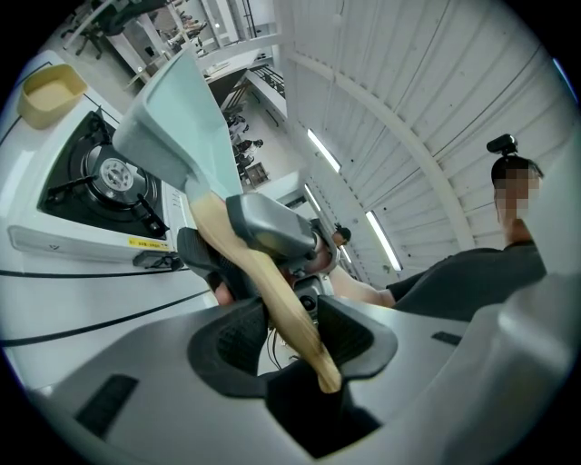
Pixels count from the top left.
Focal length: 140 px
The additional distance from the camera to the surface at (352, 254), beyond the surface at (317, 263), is 4.56 metres.
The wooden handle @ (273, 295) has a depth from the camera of 0.08 metres.
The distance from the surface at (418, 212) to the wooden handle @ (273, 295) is 2.47 metres.
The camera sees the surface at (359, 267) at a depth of 4.69 metres.
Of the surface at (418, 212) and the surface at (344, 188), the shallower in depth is the surface at (418, 212).
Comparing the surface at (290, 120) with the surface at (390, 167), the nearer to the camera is the surface at (390, 167).
